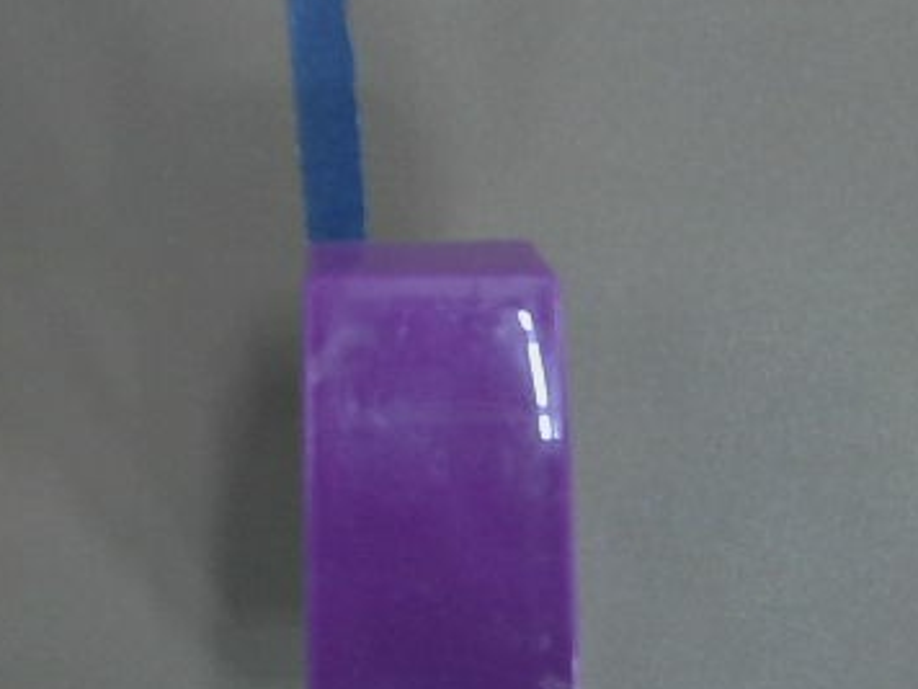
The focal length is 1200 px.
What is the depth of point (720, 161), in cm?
18.8
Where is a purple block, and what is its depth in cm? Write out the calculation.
Pixel: (442, 579)
Endpoints: (306, 536), (569, 532)
Apparent span = √((569 − 306)² + (536 − 532)²) = 263 px
Actual span ≈ 3.0 cm
Depth = focal length × actual span / apparent span = 1200 × 3.0 / 263 = 13.7 cm
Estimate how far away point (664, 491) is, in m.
0.197
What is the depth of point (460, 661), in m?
0.136
